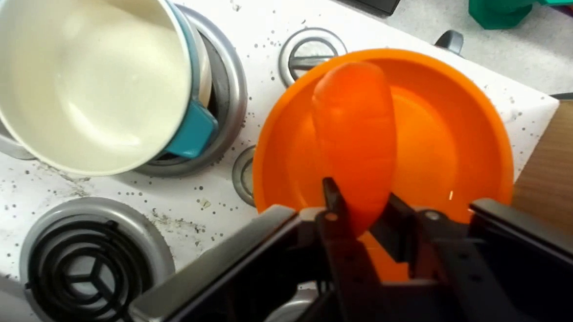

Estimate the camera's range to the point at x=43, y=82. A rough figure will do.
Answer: The point at x=43, y=82 sits about 0.25 m away.
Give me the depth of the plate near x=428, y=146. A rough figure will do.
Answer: Somewhere near 0.26 m.
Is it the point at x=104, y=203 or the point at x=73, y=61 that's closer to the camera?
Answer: The point at x=73, y=61 is in front.
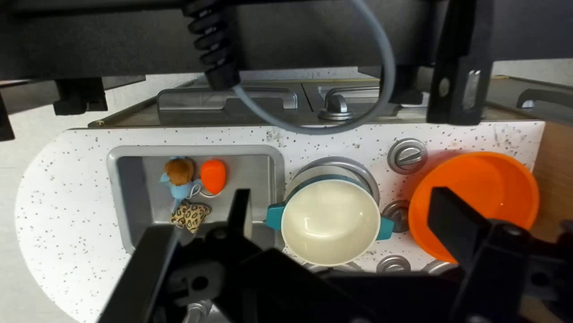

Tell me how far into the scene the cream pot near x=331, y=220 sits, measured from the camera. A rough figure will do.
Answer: It's roughly 0.48 m from the lens.
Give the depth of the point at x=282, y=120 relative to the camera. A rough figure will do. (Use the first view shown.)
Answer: Roughly 0.24 m.
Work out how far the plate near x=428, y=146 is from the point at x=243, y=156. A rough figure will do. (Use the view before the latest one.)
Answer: The distance is about 0.14 m.
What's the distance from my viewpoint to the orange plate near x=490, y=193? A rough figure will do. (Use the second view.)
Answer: 0.46 m.
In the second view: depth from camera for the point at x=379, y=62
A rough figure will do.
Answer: It's roughly 0.20 m from the lens.
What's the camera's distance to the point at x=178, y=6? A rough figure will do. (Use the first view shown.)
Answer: Depth: 0.28 m.
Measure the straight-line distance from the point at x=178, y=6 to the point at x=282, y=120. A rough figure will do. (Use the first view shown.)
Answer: Straight line: 0.13 m.
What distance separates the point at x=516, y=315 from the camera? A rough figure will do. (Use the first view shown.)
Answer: I'd say 0.07 m.
